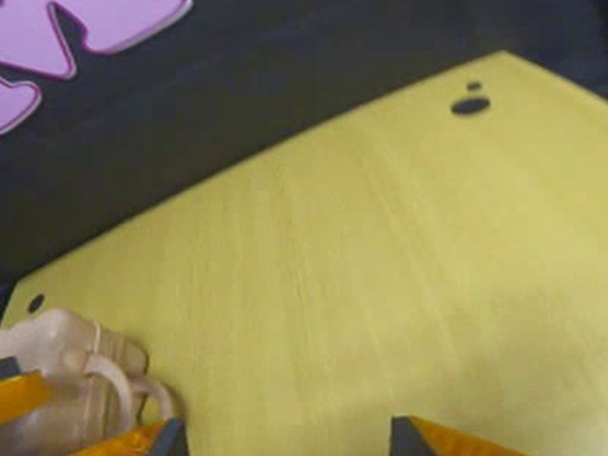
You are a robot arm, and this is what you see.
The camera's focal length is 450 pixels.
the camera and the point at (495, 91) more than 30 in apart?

no

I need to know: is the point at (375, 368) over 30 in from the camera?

no

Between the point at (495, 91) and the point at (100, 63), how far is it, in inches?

~21.4 in

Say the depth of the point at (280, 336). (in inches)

Roughly 17.4 in.

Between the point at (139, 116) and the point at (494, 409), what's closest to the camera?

The point at (494, 409) is nearer.

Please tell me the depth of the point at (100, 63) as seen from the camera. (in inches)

19.3 in from the camera.

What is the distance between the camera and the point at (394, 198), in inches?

Close to 20.1 in.

